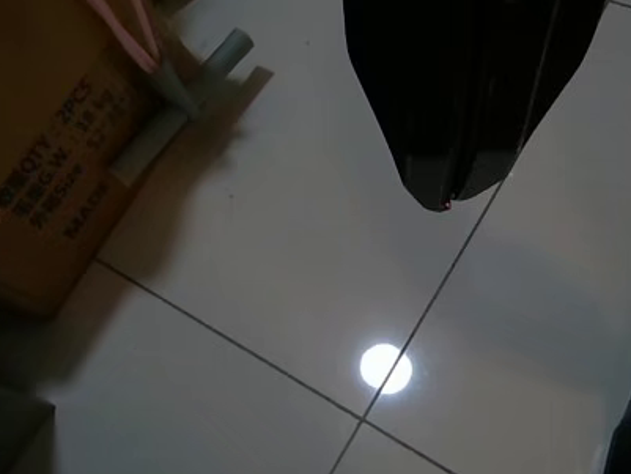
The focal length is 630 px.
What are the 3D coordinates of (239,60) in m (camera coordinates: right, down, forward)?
(-0.098, -0.232, 0.863)

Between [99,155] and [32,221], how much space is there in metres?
0.108

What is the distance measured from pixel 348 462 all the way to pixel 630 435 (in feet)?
0.892

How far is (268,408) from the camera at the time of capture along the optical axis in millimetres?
665

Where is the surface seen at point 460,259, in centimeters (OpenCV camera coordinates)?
(15.9, 2.4, 67.5)

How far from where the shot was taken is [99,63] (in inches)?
28.21

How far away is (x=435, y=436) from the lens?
0.602 meters

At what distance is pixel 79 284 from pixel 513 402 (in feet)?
1.797

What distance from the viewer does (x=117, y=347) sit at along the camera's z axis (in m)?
0.766

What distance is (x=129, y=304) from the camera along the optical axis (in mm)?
782

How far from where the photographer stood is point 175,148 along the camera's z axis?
86.2 centimetres

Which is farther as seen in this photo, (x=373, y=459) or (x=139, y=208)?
(x=139, y=208)

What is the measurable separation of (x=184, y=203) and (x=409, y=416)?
0.397 metres

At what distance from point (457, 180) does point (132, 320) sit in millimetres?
732

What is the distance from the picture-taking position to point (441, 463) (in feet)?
1.934

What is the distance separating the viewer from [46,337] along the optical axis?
31.61 inches

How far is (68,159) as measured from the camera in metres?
0.731

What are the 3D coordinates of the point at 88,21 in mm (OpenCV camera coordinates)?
(-229, -219, 684)

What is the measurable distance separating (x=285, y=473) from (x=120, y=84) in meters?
0.472
